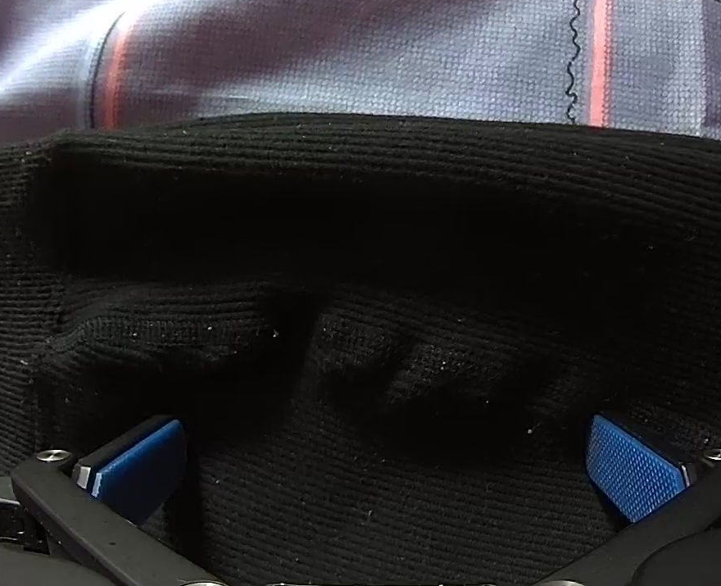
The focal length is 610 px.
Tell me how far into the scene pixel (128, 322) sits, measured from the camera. Roughly 5.6 in from the viewpoint.
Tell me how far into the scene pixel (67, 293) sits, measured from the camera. Roughly 6.0 in from the viewpoint.
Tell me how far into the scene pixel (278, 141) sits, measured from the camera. Roughly 5.4 in from the viewpoint.
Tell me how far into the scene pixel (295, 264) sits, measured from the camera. Roughly 5.6 in from the viewpoint.
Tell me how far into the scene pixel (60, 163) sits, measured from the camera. Roughly 5.8 in from the viewpoint.
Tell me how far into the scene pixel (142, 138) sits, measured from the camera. Roughly 5.6 in from the viewpoint.
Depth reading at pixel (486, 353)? Approximately 5.4 in.
